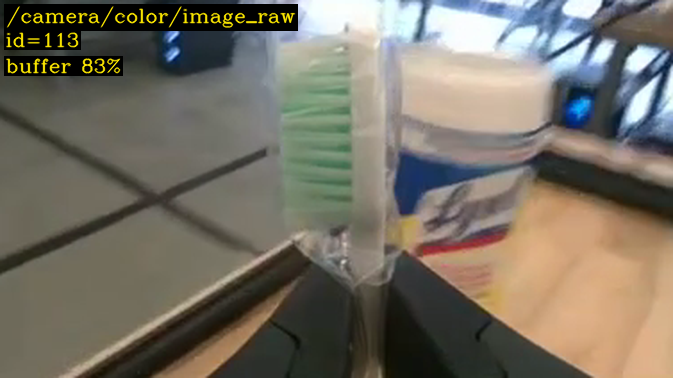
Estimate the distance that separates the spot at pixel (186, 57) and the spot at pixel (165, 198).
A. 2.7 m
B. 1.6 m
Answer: B
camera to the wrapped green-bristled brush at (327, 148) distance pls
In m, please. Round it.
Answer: 0.1 m
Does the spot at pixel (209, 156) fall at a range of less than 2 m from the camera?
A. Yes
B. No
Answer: B
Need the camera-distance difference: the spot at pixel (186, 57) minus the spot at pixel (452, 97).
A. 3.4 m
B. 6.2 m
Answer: A
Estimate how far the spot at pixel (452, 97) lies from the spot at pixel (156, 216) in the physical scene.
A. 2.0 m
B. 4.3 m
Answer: A
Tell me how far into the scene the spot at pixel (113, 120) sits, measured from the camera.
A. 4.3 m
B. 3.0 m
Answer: B
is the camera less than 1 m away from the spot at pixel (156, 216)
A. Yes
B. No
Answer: B
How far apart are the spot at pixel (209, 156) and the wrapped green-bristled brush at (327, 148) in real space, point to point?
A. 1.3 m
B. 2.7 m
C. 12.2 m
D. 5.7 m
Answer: B
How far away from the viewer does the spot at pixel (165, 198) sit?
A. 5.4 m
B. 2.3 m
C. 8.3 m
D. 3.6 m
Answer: B
